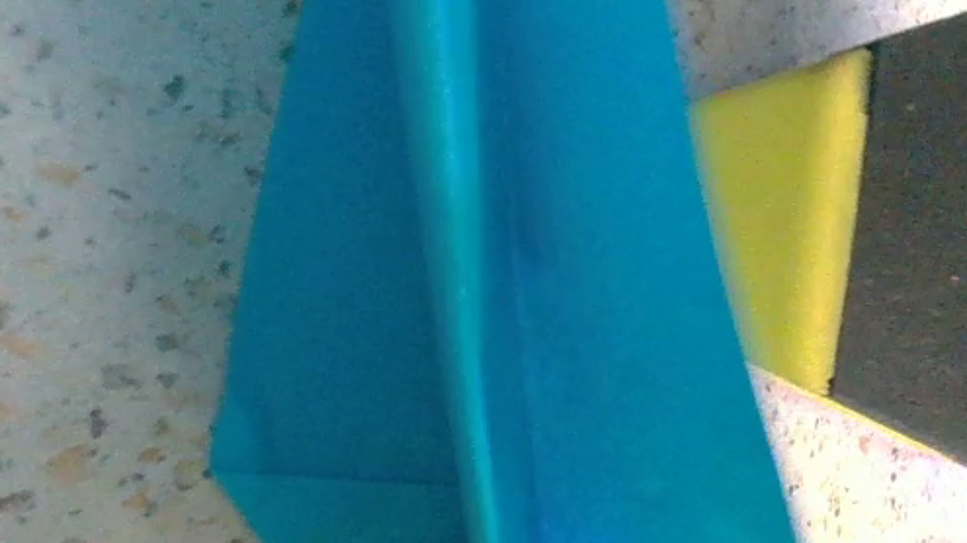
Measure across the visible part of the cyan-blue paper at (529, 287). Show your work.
Physical span ≈ 5.3 cm
Opposite edges: (243, 287), (721, 287)
Apparent span = 721 - 243 = 478 px
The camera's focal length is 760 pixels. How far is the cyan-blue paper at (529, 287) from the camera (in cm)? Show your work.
Depth = focal length * physical span / apparent span = 760 * 5.3 / 478 = 8.4 cm
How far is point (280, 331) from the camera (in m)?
0.084
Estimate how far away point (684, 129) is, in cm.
8.2
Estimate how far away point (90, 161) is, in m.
0.074
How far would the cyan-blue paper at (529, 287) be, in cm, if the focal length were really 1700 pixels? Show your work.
Depth = focal length * physical span / apparent span = 1700 * 5.3 / 478 = 18.8 cm
